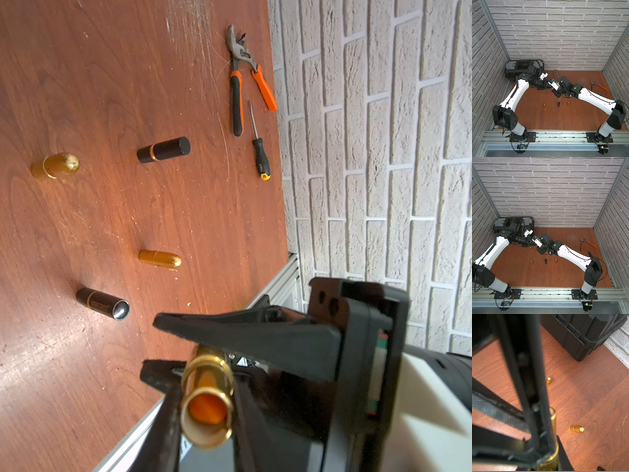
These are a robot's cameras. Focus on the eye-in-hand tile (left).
Distance from the claw tips to the gold lipstick at pixel (206,405) is estimated at 0.014 meters.
